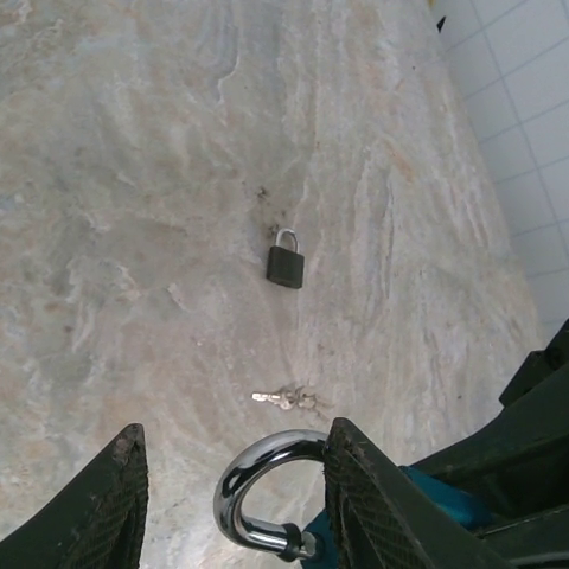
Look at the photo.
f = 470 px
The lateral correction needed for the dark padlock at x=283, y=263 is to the right.
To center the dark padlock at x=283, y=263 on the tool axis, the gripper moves 4.1 centimeters right and 8.6 centimeters down.
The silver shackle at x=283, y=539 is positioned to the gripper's right.
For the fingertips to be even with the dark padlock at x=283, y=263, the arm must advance 27.8 centimeters.
